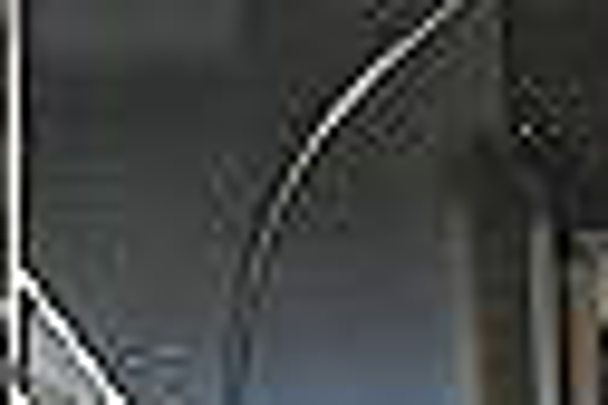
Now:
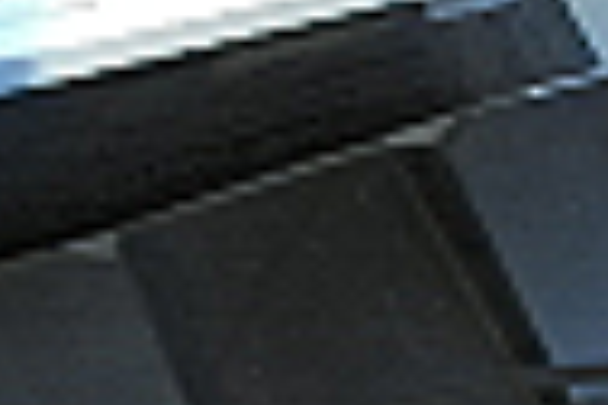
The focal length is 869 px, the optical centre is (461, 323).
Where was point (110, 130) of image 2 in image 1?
out of view
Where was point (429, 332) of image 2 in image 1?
out of view
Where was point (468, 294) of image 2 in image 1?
out of view
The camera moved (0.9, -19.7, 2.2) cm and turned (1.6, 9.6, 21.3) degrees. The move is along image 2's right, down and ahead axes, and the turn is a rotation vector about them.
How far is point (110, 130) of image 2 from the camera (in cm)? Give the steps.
Match in image 1: out of view, so can't triangulate
Depth ≈ 69.2 cm
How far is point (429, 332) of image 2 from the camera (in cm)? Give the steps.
Match in image 1: out of view, so can't triangulate
Depth ≈ 51.4 cm
